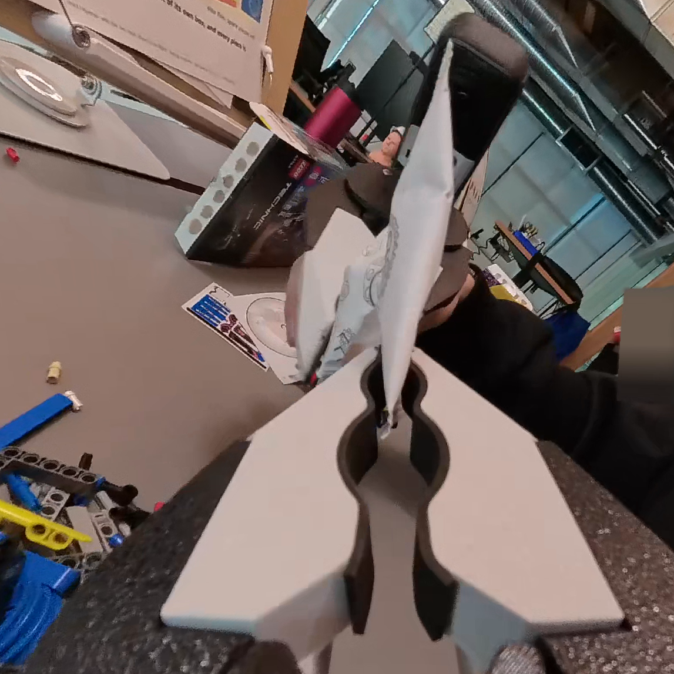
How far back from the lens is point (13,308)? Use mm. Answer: 294 millimeters
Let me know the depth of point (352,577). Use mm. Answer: 66 millimeters
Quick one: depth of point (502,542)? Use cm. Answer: 6.9 centimeters
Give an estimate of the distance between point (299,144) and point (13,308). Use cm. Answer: 29.3 centimeters
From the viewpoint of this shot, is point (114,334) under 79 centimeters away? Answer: Yes
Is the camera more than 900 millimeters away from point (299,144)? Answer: No
